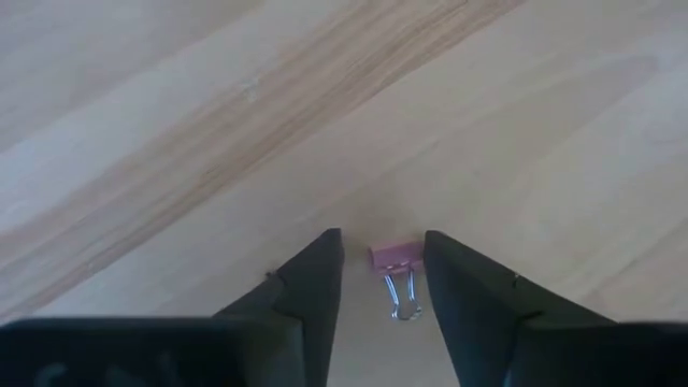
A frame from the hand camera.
(1) What's the sideways correction so the jaws line up with the small pink binder clip? A rough figure will do.
Solution: right: 5 mm
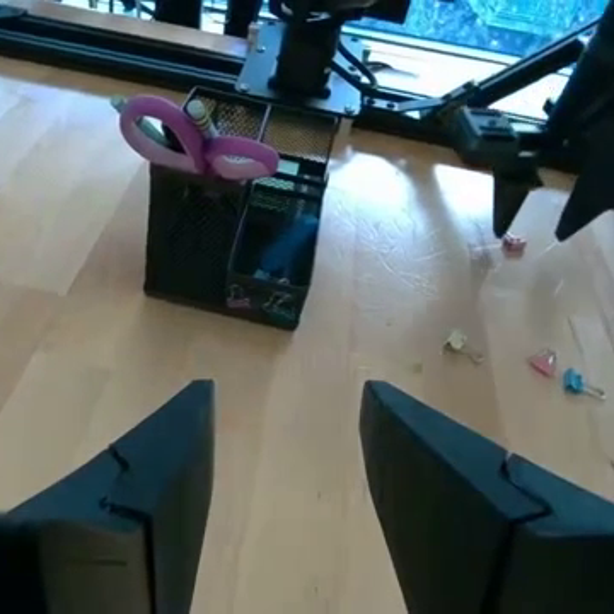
(2) What's the sideways correction so the jaws line up with the scissors? A rough figure will do.
Solution: left: 7 mm
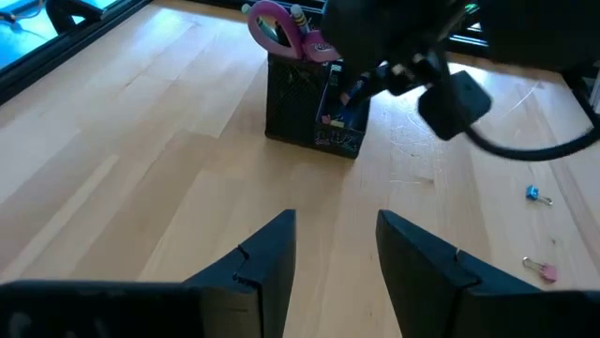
(3) What's the sideways correction so the jaws line up with the scissors? A rough figure will do.
Solution: left: 5 mm
